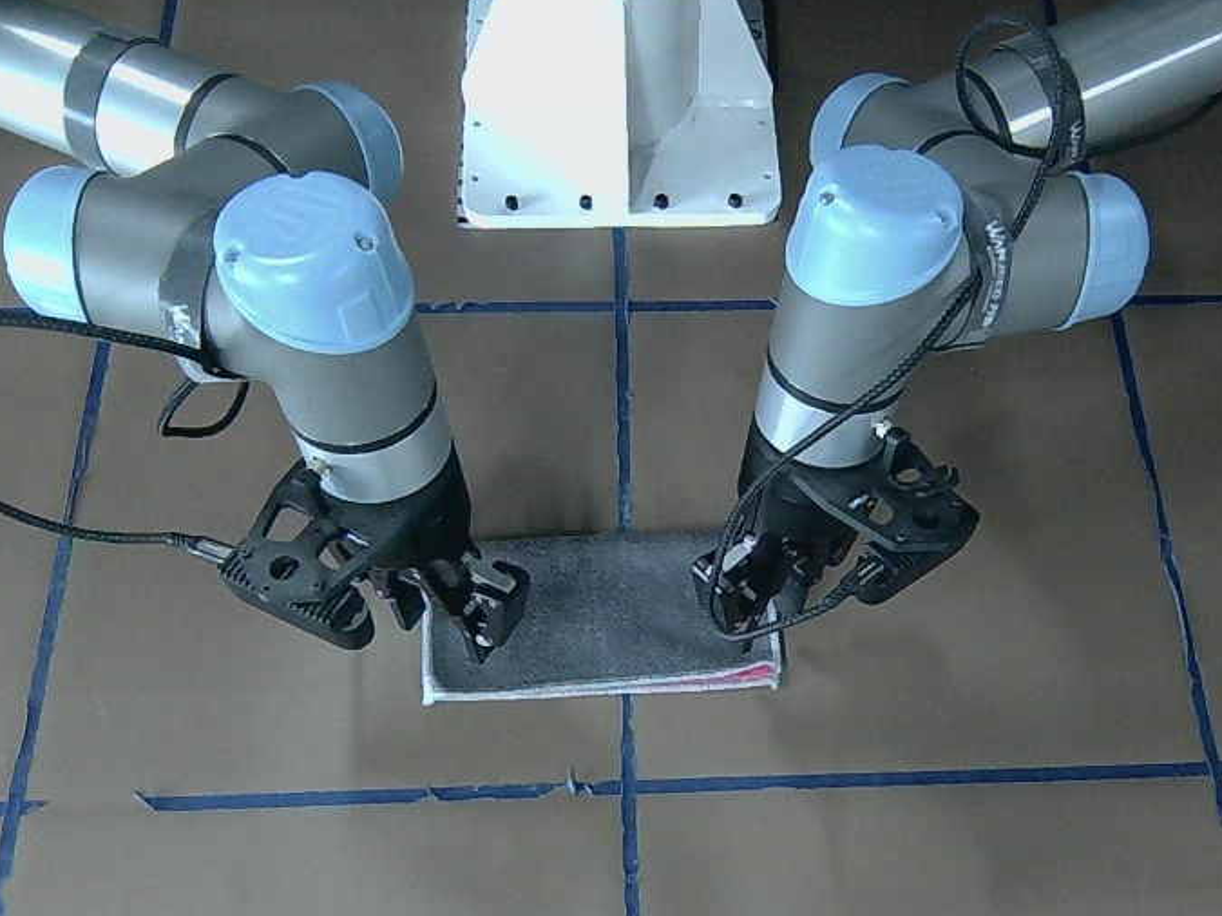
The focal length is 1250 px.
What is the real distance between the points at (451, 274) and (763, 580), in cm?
42.3
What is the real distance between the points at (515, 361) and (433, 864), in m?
0.396
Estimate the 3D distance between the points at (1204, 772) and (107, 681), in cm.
75.1
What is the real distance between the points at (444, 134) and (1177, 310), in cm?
62.8
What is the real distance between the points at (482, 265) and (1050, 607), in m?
0.524
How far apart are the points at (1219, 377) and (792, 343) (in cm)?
52.5
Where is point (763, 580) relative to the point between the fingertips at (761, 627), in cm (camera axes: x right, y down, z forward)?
-0.1, -2.9, -6.4
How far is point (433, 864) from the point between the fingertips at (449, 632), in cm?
15.0
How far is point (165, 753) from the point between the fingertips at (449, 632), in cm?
21.0
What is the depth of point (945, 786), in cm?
84.5
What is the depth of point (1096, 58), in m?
0.719
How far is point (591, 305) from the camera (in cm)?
99.8
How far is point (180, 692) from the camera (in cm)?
84.6
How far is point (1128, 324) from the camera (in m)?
1.012
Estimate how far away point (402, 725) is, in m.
0.846
